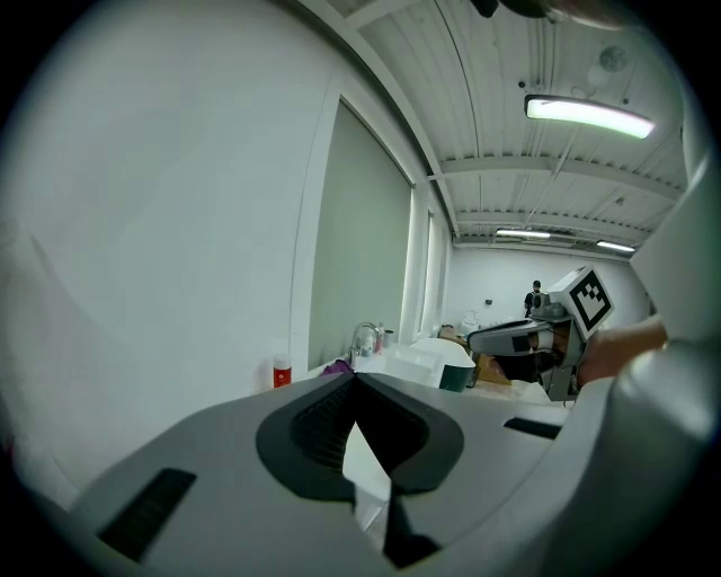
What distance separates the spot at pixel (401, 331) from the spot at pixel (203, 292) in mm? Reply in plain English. The spot at pixel (401, 331) and the spot at pixel (203, 292) sit about 2002 millimeters from each other.
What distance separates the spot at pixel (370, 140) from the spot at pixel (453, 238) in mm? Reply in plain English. The spot at pixel (370, 140) and the spot at pixel (453, 238) sit about 4032 millimeters from each other.
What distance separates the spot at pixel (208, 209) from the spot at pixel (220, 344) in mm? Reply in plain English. The spot at pixel (208, 209) and the spot at pixel (220, 344) sit about 379 millimeters from each other.
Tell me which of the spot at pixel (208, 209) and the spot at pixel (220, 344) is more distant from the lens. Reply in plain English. Looking at the spot at pixel (208, 209) and the spot at pixel (220, 344), the one further back is the spot at pixel (220, 344).
